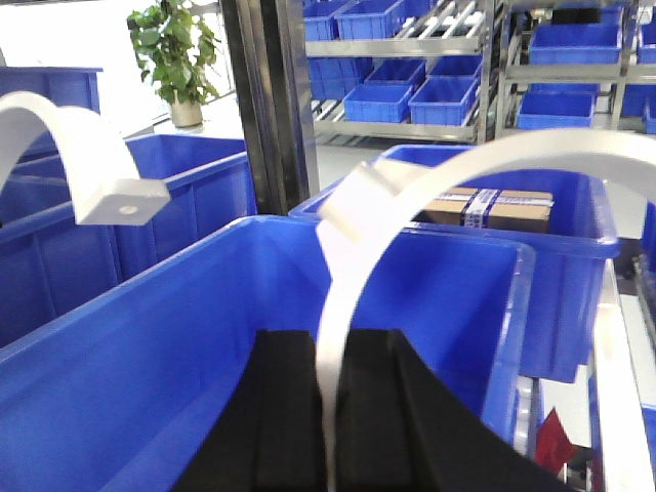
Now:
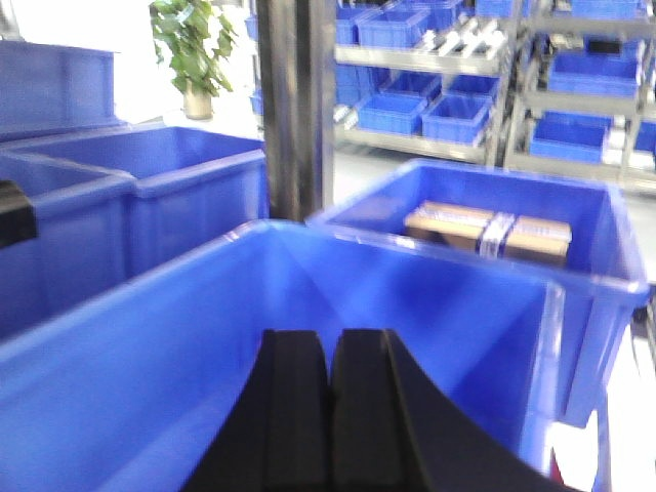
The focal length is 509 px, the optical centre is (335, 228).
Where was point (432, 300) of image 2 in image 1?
[413, 274]
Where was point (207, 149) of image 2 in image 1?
[193, 154]
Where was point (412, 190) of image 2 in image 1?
hidden
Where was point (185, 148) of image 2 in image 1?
[171, 155]
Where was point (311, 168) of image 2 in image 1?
[294, 162]
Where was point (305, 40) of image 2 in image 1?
[274, 37]
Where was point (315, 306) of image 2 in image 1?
[305, 293]
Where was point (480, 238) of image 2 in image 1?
[464, 211]
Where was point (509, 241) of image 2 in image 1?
[493, 211]
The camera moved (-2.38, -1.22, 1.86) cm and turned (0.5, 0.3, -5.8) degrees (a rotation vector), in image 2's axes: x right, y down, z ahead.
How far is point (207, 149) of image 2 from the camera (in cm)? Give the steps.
In image 1: (193, 154)
Lens distortion: small
Without the rotation = (193, 154) rotated by (-0.5, -0.3, 5.8) degrees = (198, 144)
Shift in x = 198 − 207 = -9 px, too small to triangulate
Depth by eye ≈ 109.5 cm
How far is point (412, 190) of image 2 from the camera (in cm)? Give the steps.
In image 1: hidden, so can't triangulate
Depth by eye ≈ 94.2 cm
